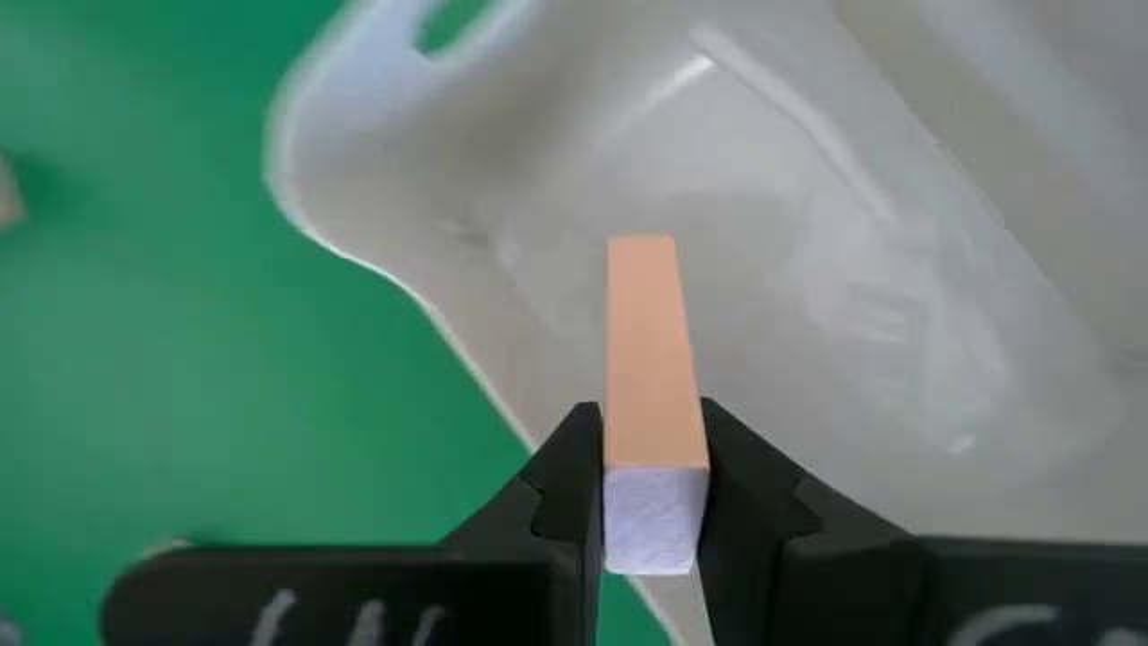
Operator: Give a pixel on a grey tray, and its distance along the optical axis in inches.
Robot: (861, 270), 6.5 inches
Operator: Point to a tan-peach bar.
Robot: (648, 350)
